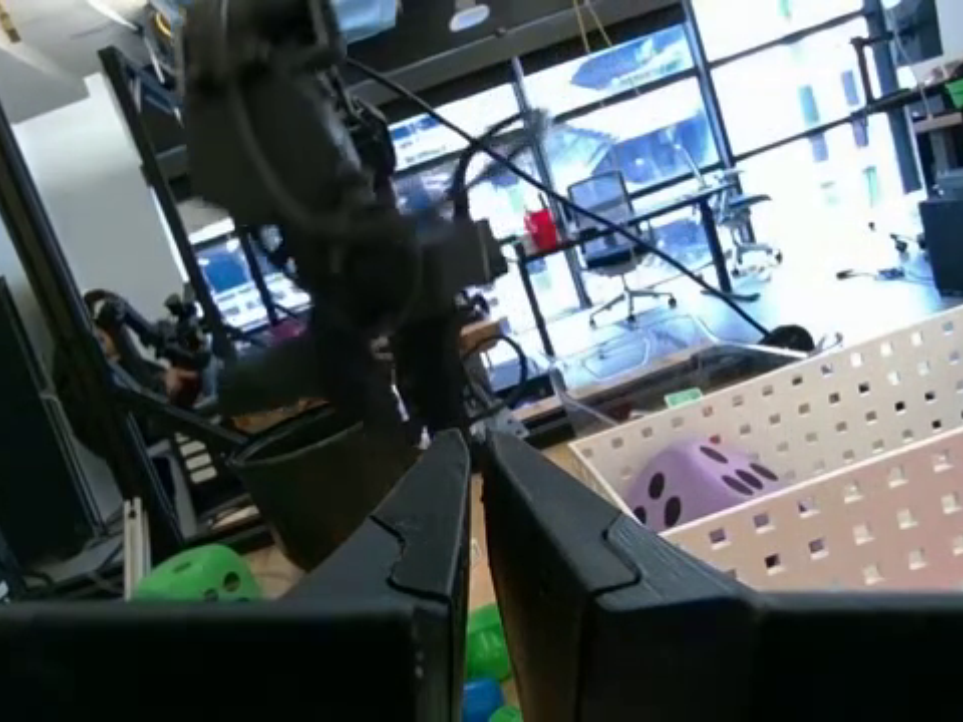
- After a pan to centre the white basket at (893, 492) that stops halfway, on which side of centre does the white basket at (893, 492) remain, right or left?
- Right
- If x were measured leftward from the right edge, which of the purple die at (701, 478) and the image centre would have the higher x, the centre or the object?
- The centre
